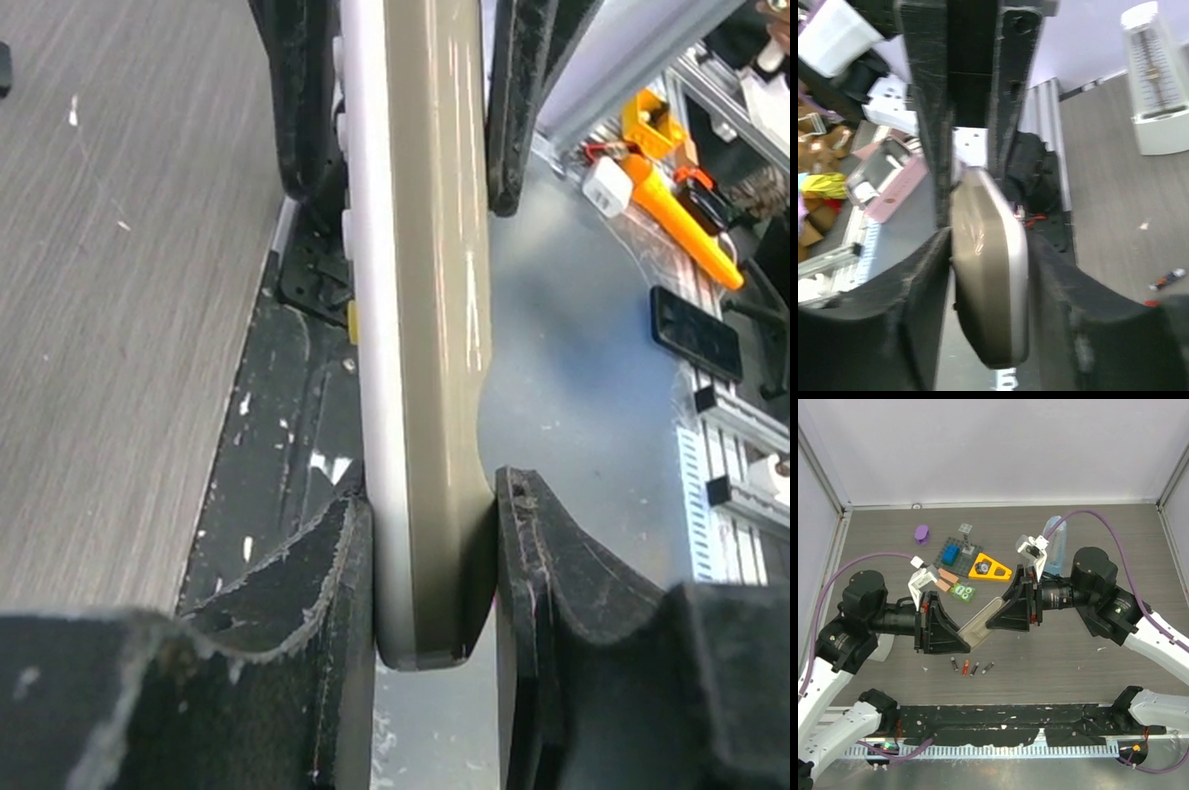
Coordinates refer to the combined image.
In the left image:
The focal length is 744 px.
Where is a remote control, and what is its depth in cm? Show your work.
Position in the image: (422, 275)
Edges: (359, 319), (490, 314)
Apparent size = sqrt((490 - 359)^2 + (319 - 314)^2) = 131 px
True size ≈ 2.1 cm
Depth = focal length * true size / apparent size = 744 * 2.1 / 131 = 11.9 cm
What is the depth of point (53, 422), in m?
0.406
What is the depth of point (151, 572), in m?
0.405
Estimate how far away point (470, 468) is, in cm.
11.9
